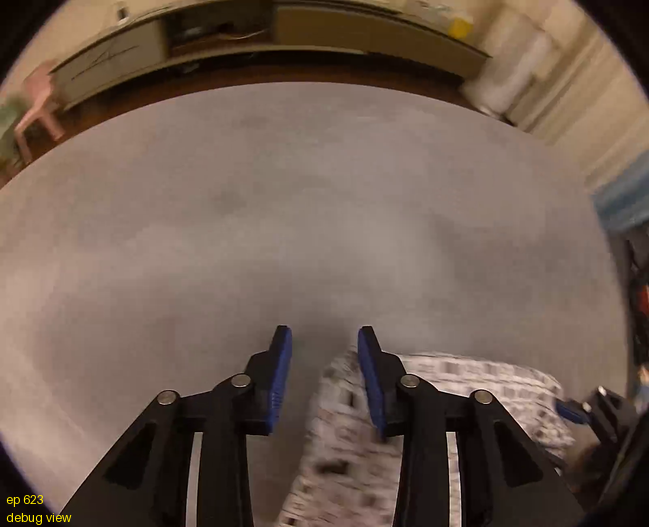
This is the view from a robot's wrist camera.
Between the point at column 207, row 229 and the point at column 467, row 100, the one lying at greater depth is the point at column 467, row 100.
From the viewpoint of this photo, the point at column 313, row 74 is 96cm away.
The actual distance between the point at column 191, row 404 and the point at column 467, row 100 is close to 180cm.
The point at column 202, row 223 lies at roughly 16cm from the camera.
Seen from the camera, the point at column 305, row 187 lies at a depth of 18cm.
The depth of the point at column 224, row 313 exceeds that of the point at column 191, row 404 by 8cm.
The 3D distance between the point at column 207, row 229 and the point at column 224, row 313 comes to 6cm.
